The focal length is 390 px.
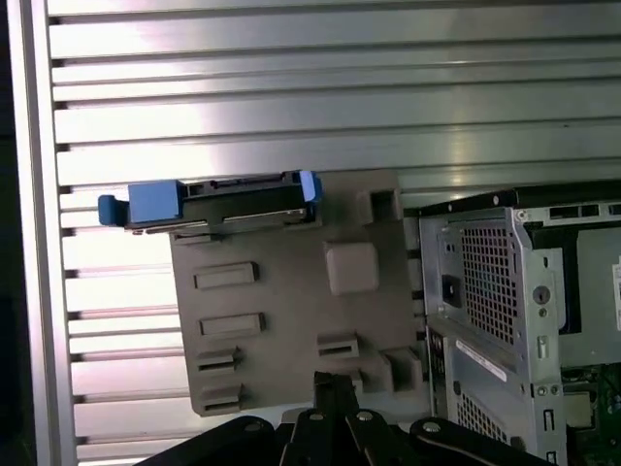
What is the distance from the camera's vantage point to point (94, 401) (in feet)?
1.191

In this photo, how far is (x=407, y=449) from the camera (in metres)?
0.092

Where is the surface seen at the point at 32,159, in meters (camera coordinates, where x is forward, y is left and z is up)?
(0.358, 0.263, 0.074)

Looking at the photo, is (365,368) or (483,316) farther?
(365,368)

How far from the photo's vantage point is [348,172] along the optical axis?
36.7cm

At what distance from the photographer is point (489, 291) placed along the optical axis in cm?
26.4

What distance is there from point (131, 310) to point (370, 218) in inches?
9.39

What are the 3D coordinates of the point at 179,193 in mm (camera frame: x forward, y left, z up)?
(207, 71, 24)

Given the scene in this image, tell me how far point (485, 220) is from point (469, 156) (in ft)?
0.443

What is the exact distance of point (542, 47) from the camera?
37.1 cm

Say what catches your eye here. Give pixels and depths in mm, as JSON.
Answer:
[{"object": "disk", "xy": [217, 198], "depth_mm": 209}, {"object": "holder", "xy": [290, 291], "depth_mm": 357}]

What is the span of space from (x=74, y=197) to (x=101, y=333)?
13.1 cm

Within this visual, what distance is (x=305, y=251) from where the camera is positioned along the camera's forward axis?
35.8 centimetres

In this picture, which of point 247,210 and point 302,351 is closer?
point 247,210

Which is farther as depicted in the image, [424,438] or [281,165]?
[281,165]

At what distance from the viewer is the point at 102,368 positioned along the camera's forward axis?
1.185 ft

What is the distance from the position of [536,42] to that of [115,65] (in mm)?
407

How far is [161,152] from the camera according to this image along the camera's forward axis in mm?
361
